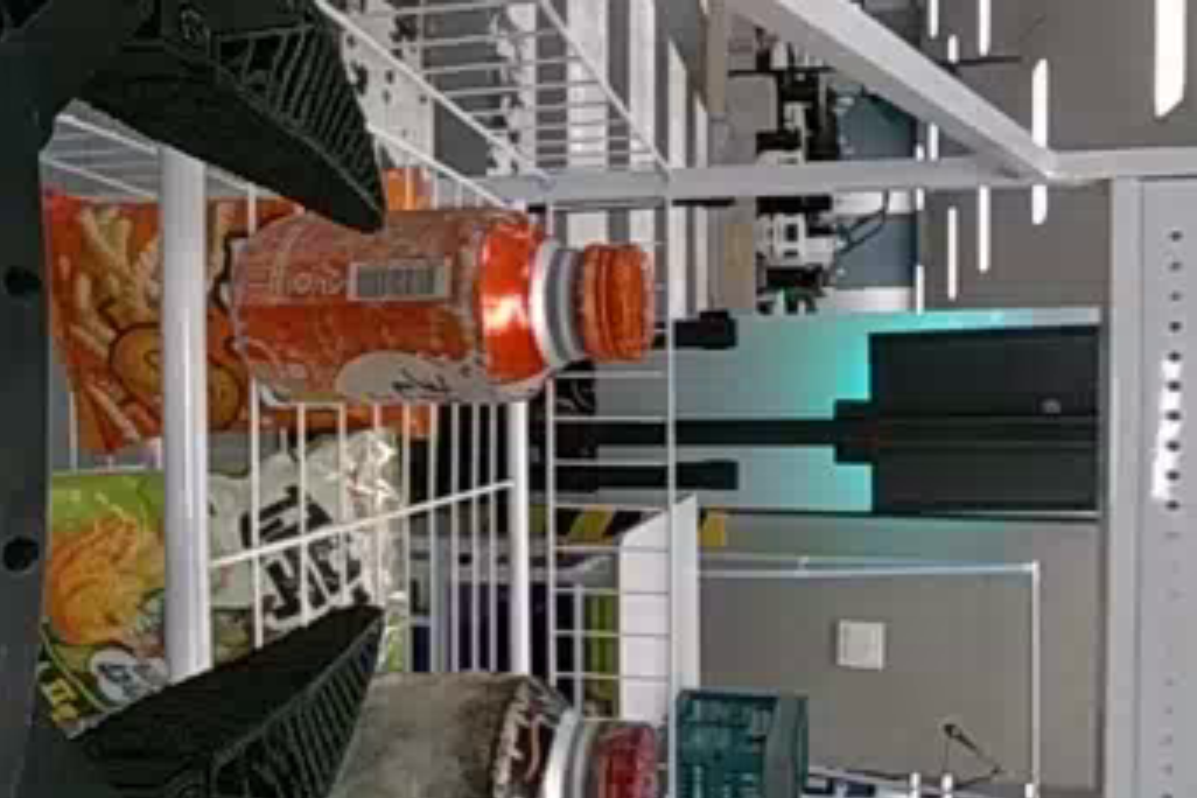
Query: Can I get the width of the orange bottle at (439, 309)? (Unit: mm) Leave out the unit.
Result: 59
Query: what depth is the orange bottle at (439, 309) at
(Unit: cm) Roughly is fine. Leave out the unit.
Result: 22
